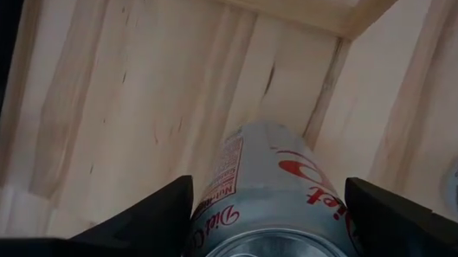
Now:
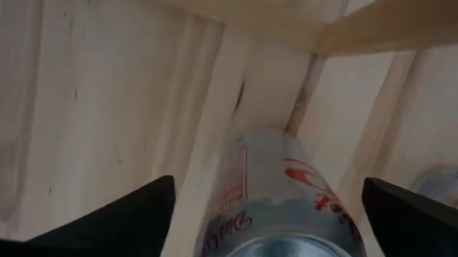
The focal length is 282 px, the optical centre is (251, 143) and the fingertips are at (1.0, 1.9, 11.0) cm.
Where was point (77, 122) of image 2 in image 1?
[123, 104]
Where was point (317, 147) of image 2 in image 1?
[343, 135]
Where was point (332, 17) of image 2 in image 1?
[355, 0]
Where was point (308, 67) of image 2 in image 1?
[334, 52]
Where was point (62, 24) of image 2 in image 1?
[120, 18]
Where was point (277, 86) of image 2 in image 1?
[304, 70]
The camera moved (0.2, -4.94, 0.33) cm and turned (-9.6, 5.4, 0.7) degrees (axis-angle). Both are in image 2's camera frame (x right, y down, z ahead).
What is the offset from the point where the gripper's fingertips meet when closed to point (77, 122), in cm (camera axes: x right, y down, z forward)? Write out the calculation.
Same point in image 1: (123, 104)
Lens distortion: small
Corrected for the turn = (123, 104) rotated by (9.6, -5.4, -0.7) degrees = (83, 53)
Shift in y = 53 - 122 = -69 px
Pixels from centre = 53 - 143 = -90 px
Depth = (focal length * move down - pixels from centre * move ahead) / shift = (282 * (-4.94) - (-90) * 0.33) / (-69) = (-1393.08 - (-29.7)) / (-69) = -1363.38 / (-69) = 19.8 cm
Right of the camera = (x - centre x) * depth / focal length = (77 - 251) * 19.8 / 282 = -12.2 cm
Down from the camera = (y - centre y) * depth / focal length = (122 - 143) * 19.8 / 282 = -1.5 cm
Offset = (right, down, depth) - fingertips = (-12.2, -1.5, 19.8) - (1.0, 1.9, 11.0) = (-13.2, -3.4, 8.8) cm
Is that point where the fingertips would close? no
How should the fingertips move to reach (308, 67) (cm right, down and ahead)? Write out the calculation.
Same point in image 1: (334, 52)
Lens distortion: small
Corrected for the turn = (334, 52) rotated by (9.6, -5.4, -0.7) degrees = (309, -2)
Shift in y = -2 - 67 = -69 px
Pixels from centre = -2 - 143 = -145 px
Depth = (focal length * move down - pixels from centre * move ahead) / shift = (282 * (-4.94) - (-145) * 0.33) / (-69) = (-1393.08 - (-47.85)) / (-69) = -1345.23 / (-69) = 19.5 cm
Right of the camera = (x - centre x) * depth / focal length = (308 - 251) * 19.5 / 282 = 3.9 cm
Down from the camera = (y - centre y) * depth / focal length = (67 - 143) * 19.5 / 282 = -5.3 cm
Offset = (right, down, depth) - fingertips = (3.9, -5.3, 19.5) - (1.0, 1.9, 11.0) = (2.9, -7.2, 8.5) cm
Is that point where the fingertips would close? no
